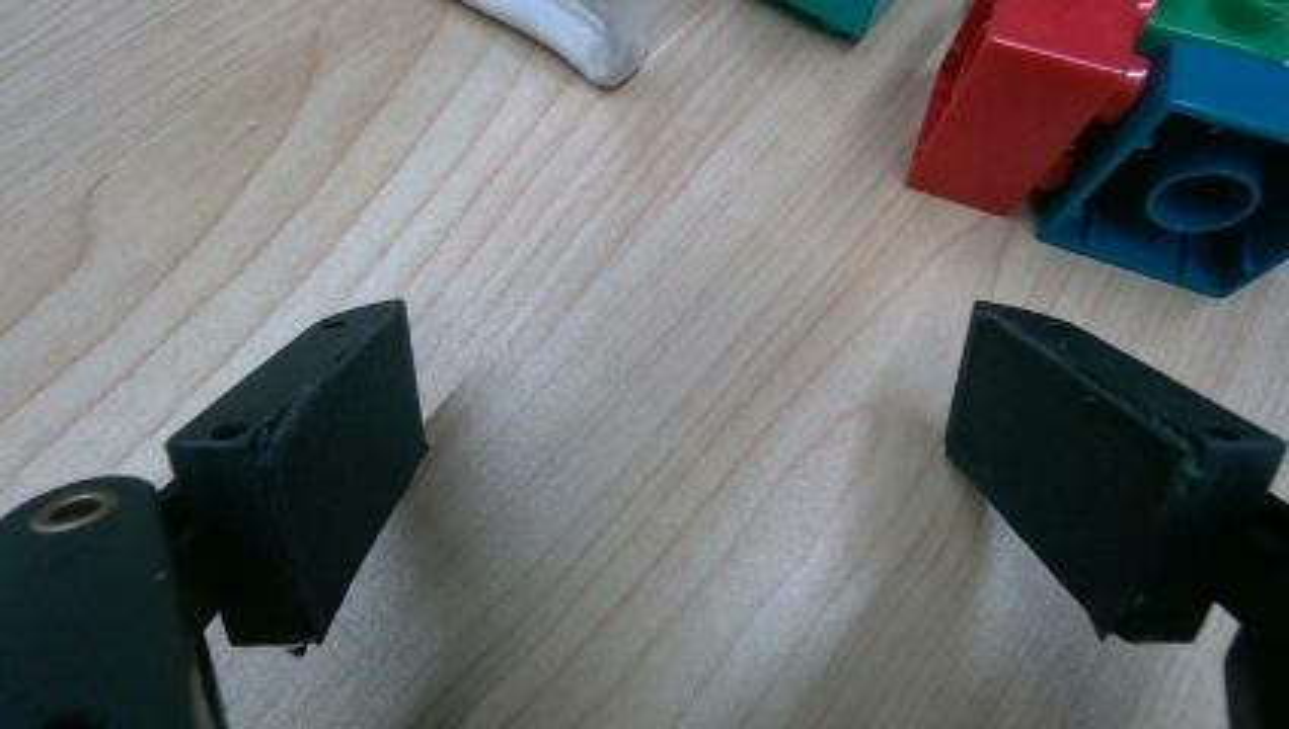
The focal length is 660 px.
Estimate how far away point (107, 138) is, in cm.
12.2
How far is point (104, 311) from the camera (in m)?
0.108
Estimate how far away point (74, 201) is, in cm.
11.6
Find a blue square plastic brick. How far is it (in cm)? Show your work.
Position in the image: (1168, 205)
Endpoints: (1152, 273), (1225, 51)
Span in pixels = sqrt((1225 - 1152)^2 + (273 - 51)^2) = 234 px
Real span ≈ 3.6 cm
Depth = focal length * real span / span in pixels = 660 * 3.6 / 234 = 10.2 cm
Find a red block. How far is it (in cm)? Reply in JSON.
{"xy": [1041, 74], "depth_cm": 9.4}
